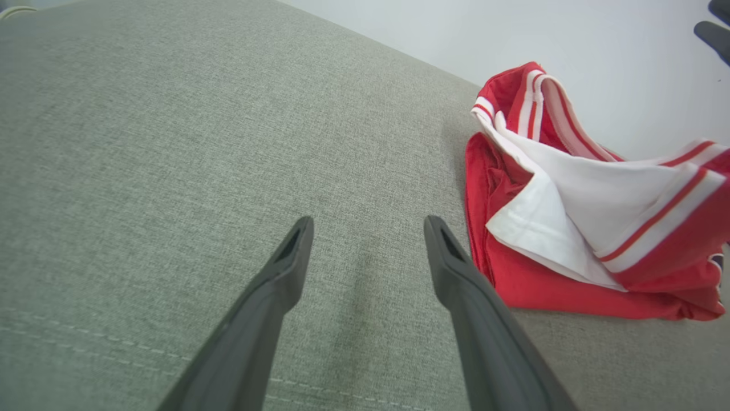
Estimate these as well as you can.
Comparing pixel x=213, y=357 with pixel x=658, y=380, the object at greater depth is pixel x=658, y=380.
Pixel x=149, y=333 appears at a camera distance of 10 centimetres.
The camera is separated from pixel x=550, y=312 by 17 centimetres.
